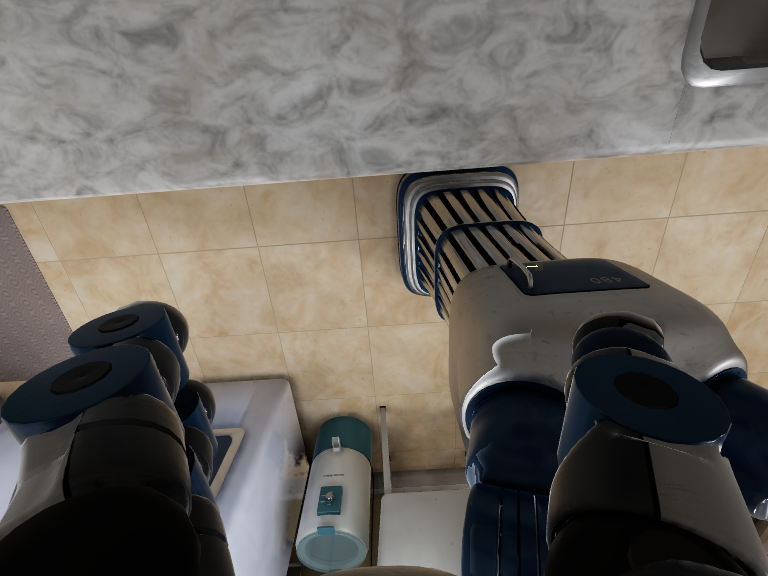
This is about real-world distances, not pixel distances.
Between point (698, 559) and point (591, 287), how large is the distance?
522mm

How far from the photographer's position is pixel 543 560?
274 mm

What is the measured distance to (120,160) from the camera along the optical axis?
0.490 meters

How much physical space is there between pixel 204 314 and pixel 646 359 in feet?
6.058

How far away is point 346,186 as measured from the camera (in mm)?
1409

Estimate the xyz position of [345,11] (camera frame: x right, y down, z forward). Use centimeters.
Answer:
(-4.8, -34.6, 42.0)

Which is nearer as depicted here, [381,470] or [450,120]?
[450,120]

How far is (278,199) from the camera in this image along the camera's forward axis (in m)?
1.429

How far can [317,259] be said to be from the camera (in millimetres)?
1544

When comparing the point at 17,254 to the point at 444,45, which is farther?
the point at 17,254

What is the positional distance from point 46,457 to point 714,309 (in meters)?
2.354

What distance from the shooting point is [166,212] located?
144.7 centimetres

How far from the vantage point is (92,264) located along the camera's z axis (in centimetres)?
154.4

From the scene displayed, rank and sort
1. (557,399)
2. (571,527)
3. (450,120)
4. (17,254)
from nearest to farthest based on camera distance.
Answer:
(571,527) → (557,399) → (450,120) → (17,254)

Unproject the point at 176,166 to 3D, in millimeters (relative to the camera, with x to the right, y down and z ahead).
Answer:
(-306, -179, 495)

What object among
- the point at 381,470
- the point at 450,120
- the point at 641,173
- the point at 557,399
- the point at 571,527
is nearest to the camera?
the point at 571,527

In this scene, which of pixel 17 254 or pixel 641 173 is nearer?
pixel 641 173

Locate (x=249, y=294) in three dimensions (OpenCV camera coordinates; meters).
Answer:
(-0.647, 0.031, 1.616)

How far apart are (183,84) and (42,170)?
258mm

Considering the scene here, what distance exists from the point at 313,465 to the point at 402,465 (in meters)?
0.659

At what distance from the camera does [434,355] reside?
5.830 feet

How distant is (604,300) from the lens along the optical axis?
18.18 inches

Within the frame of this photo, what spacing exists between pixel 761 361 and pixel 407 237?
2.097m
